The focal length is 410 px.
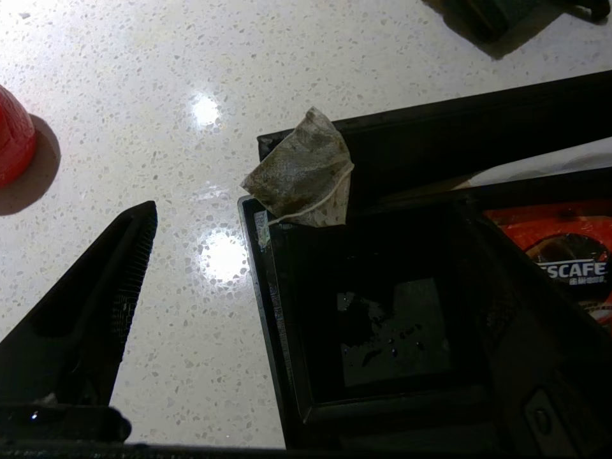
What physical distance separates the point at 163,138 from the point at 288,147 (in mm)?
153

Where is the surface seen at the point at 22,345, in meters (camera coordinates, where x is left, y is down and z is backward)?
(0.051, 0.021, -0.068)

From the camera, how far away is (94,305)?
78mm

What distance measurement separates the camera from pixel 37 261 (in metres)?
0.262

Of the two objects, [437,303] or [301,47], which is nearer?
[437,303]

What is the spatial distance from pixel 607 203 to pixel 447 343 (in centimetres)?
9.9

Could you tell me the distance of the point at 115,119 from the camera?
0.289 m

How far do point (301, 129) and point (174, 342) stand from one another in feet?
0.509

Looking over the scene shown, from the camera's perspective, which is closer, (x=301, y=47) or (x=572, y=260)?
(x=572, y=260)

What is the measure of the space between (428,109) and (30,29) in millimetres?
333

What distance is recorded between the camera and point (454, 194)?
189 millimetres

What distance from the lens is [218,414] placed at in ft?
0.754

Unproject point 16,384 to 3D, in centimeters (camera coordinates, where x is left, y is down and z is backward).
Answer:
(4.7, 2.5, -6.2)

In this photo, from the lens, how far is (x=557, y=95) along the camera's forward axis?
178 mm

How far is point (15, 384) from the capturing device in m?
0.062

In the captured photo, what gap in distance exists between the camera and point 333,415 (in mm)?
173

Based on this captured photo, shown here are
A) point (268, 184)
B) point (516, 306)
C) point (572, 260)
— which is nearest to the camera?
point (516, 306)

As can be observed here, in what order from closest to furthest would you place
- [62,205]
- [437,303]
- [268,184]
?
1. [268,184]
2. [437,303]
3. [62,205]

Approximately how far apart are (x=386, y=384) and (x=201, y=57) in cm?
25.5

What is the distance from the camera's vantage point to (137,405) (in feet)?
0.766

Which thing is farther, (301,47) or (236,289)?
(301,47)

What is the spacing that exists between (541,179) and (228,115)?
194 mm

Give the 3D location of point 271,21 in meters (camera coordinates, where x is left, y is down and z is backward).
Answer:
(0.028, -0.156, -0.305)
